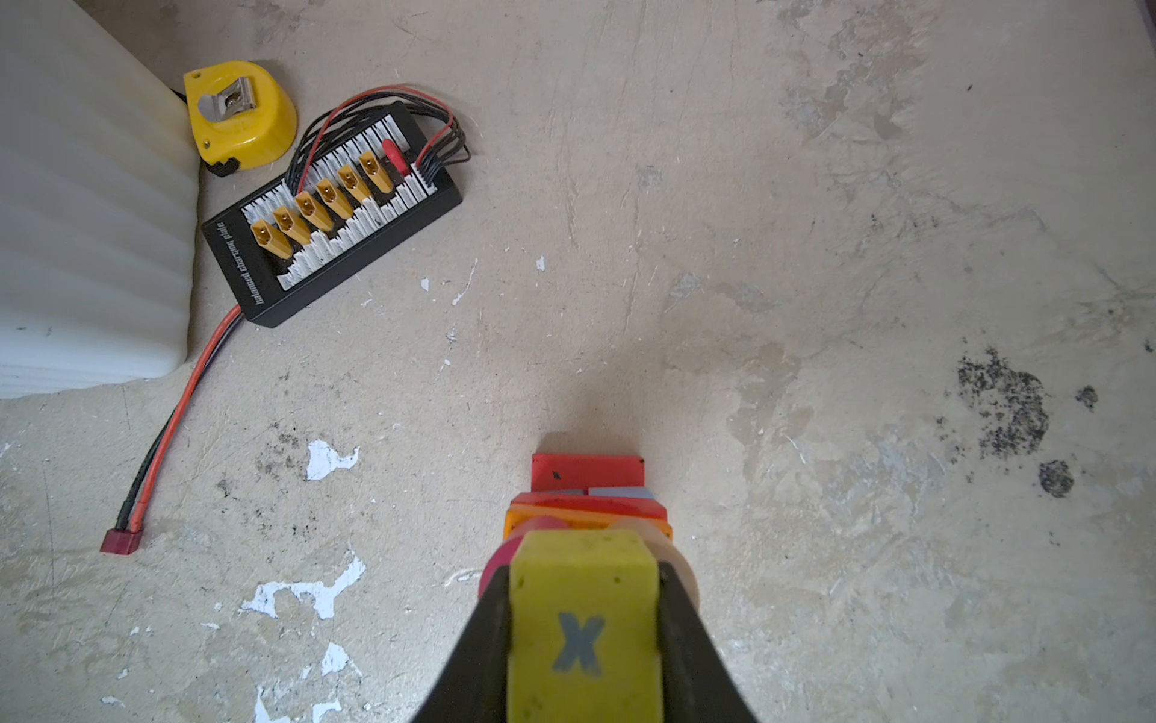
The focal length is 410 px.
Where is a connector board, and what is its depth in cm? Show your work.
Pixel: (274, 284)
Edges: (228, 282), (411, 163)
Span in the image = √((411 - 228)² + (282 - 163)²) = 218 px
Actual span ≈ 12.4 cm
Depth = focal length · actual span / span in the image = 410 · 12.4 / 218 = 23.3 cm
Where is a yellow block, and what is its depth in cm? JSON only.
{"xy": [584, 671], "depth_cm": 7.6}
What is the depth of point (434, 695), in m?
0.062
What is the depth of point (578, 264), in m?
0.249
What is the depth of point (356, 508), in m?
0.229
